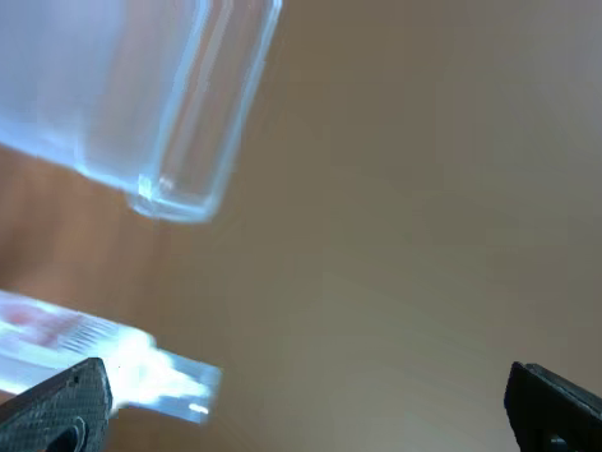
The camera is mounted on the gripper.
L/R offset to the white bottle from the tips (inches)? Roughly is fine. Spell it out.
left by six inches
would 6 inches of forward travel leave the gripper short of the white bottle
no
